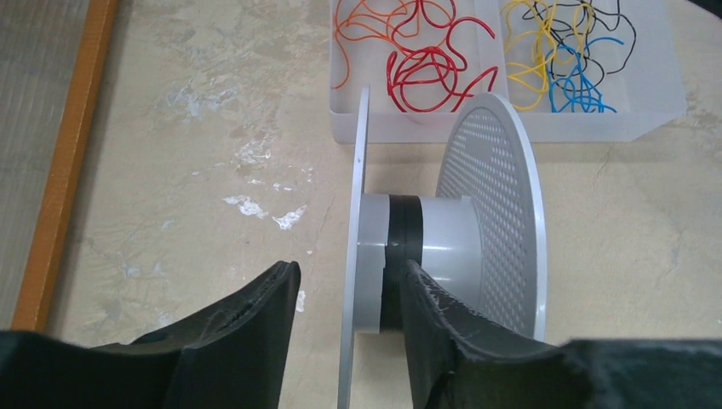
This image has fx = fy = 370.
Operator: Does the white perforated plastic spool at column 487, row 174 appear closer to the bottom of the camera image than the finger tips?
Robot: No.
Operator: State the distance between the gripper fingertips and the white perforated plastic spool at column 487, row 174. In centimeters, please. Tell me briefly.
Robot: The white perforated plastic spool at column 487, row 174 lies roughly 9 cm from the fingertips.
